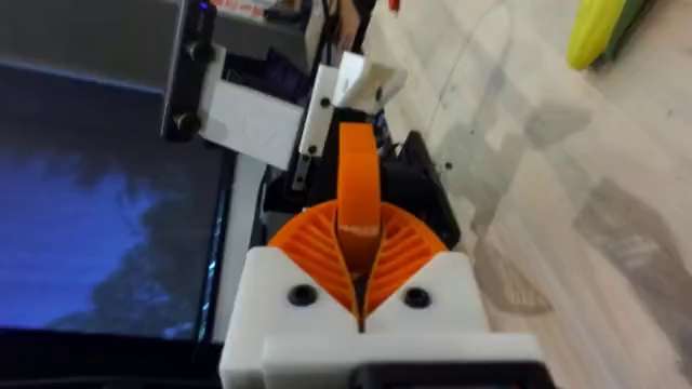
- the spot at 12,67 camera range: 114.0 inches
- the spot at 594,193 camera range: 10.9 inches
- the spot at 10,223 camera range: 86.6 inches
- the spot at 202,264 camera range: 90.1 inches
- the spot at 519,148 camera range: 14.1 inches
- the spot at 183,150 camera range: 110.1 inches
